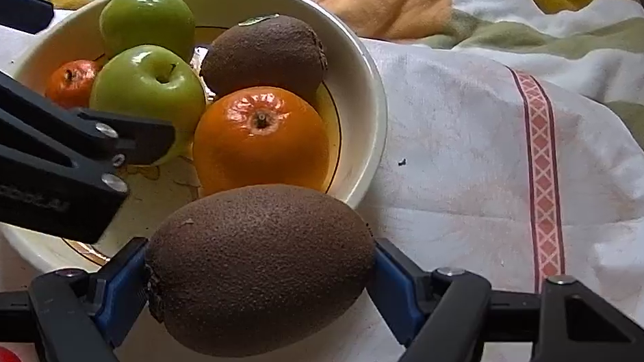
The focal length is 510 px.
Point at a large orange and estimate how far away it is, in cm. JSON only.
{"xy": [257, 136], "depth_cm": 20.5}
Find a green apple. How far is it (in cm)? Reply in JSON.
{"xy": [147, 81], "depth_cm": 22.1}
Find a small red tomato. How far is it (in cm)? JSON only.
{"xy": [71, 83], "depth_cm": 24.9}
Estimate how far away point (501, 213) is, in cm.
23.1
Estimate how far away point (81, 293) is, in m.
0.097
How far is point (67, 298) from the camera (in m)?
0.085
